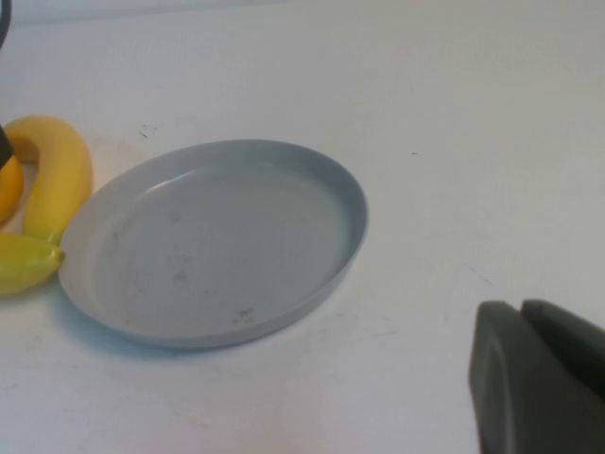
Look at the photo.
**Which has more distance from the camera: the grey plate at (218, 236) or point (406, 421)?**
The grey plate at (218, 236).

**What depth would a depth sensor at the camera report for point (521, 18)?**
Approximately 60.2 cm.

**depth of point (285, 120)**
Approximately 48.3 cm.

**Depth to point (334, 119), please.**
Approximately 47.7 cm.

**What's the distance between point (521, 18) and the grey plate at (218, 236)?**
Approximately 43.2 cm.

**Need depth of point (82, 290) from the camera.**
Approximately 33.4 cm.

